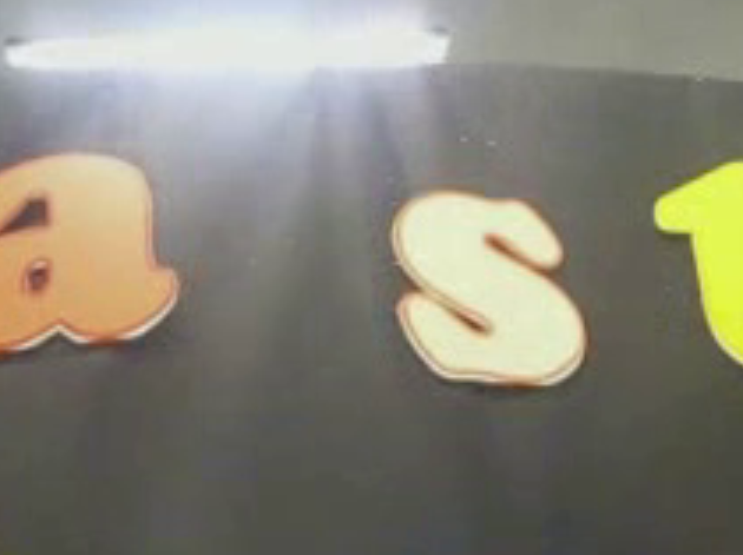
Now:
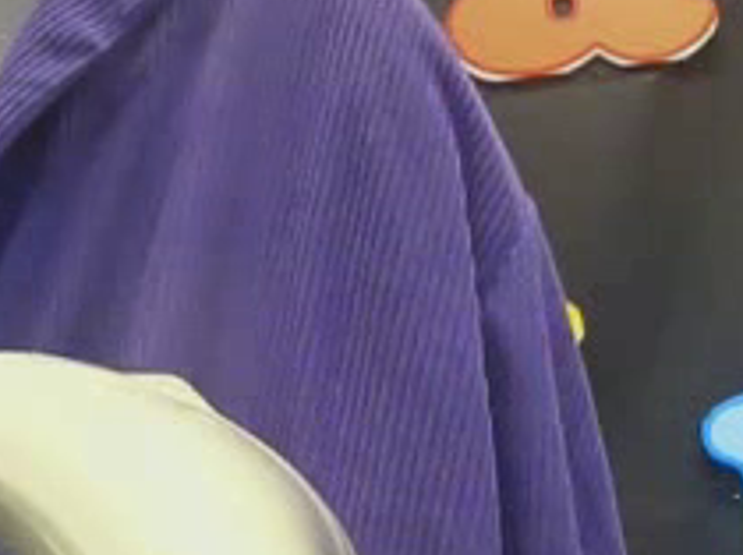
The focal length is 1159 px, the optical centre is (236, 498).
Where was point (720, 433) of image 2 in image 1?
out of view
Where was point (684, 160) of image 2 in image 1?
[130, 436]
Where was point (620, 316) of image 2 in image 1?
out of view
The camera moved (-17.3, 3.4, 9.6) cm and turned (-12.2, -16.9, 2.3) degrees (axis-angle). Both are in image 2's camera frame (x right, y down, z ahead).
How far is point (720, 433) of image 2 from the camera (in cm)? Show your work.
Same point in image 1: out of view, so can't triangulate
Depth ≈ 75.9 cm
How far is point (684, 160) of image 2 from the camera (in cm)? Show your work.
Same point in image 1: (130, 436)
Lens distortion: too large to triangulate
Depth ≈ 81.6 cm
